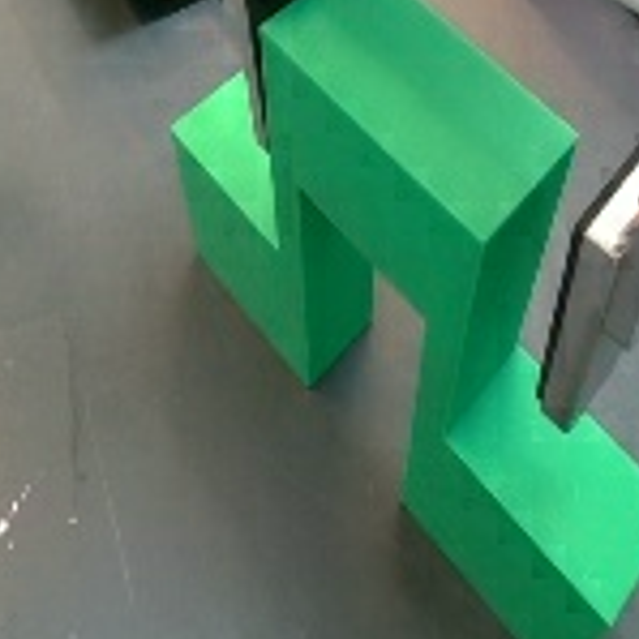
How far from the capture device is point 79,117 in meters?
0.277

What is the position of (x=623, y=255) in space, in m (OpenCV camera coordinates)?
(0.048, -0.008, 0.102)

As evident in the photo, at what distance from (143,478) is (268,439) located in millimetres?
39

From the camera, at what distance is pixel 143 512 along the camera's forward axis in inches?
8.01

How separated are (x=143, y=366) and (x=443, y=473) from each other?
10.7cm

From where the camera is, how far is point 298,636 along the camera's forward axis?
0.609 feet

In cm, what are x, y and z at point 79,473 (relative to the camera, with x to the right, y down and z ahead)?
(-7.3, 3.6, 21.0)

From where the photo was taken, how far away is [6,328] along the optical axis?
0.768ft

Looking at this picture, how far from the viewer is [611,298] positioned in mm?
107

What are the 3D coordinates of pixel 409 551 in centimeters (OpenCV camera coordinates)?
(2.7, 5.2, 19.5)

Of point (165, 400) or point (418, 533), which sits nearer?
point (418, 533)

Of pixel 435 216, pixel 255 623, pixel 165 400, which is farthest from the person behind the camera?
pixel 165 400

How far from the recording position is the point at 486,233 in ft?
0.387

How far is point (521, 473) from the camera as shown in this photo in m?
0.157

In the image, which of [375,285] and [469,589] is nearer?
[469,589]

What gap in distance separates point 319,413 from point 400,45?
102 mm

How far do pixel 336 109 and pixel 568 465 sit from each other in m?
0.084

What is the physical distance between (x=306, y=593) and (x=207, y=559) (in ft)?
0.099

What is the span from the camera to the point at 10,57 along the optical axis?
293mm

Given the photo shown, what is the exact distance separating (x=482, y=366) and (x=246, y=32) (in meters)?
0.077

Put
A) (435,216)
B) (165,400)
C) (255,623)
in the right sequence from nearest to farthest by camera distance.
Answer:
(435,216) < (255,623) < (165,400)

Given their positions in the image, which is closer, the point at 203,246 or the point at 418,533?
the point at 418,533

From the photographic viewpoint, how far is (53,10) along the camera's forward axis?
306 mm
